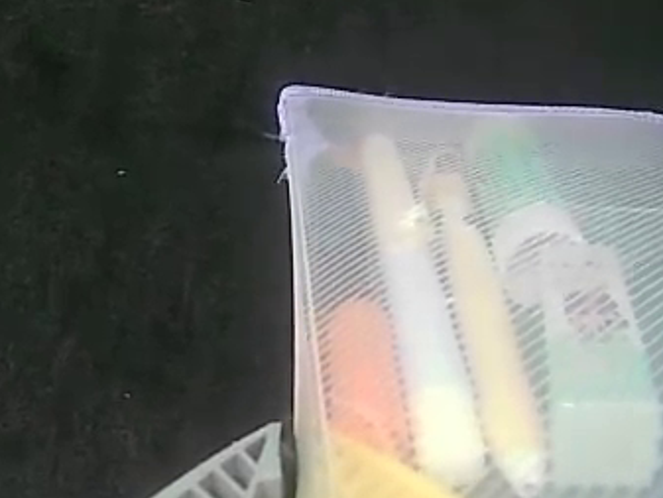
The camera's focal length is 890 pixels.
The distance between the lens and the spot at pixel <32, 128> is 256mm.
The 3D distance between the spot at pixel <32, 128> and the spot at pixel <103, 203> comes to 27mm.
The camera is separated from the spot at pixel <12, 487> by 265mm.
From where the picture was taken, the spot at pixel <93, 182> is about 258mm away.
The spot at pixel <111, 193> is at a depth of 259mm.
The spot at pixel <197, 435> has a depth from the camera of 266mm.
